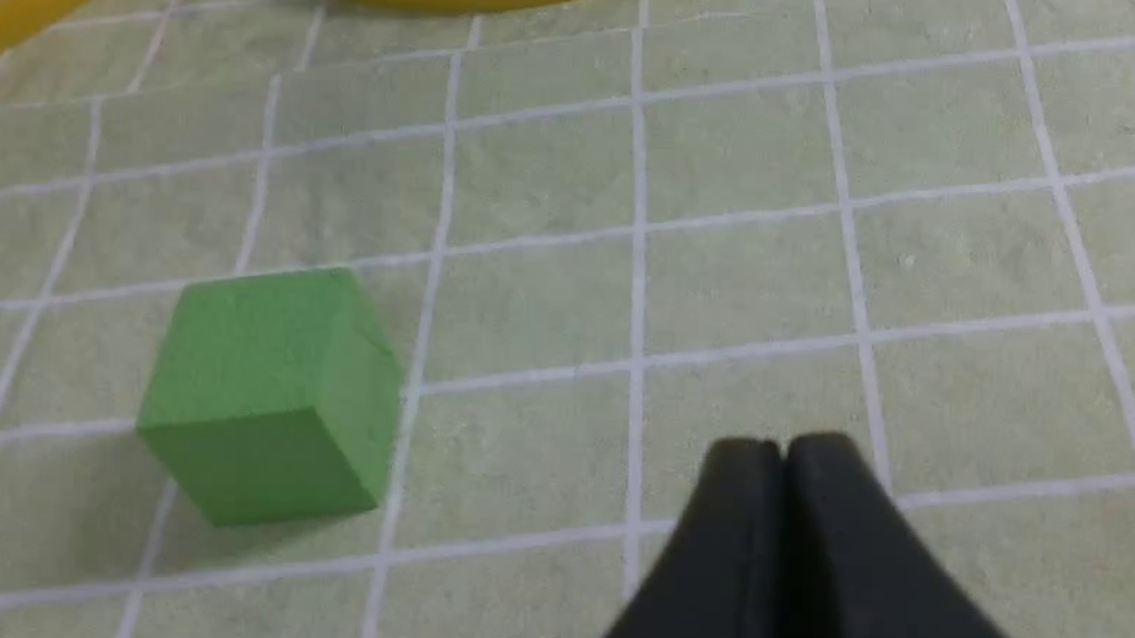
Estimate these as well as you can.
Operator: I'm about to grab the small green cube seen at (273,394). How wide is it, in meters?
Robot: 0.05 meters or so.
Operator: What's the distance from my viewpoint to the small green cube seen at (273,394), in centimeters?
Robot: Maybe 24 centimeters.
